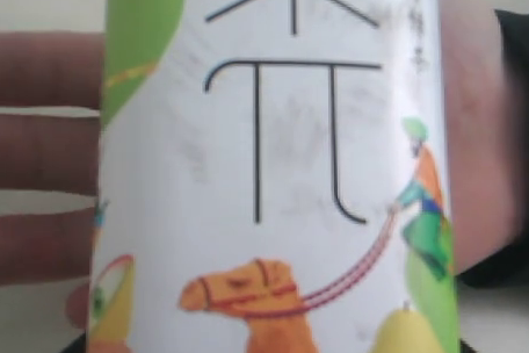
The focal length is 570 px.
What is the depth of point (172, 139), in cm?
8.3
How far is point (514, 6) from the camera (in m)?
0.298
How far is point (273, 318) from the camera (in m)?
0.078
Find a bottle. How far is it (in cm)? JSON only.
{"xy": [275, 247], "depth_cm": 7.9}
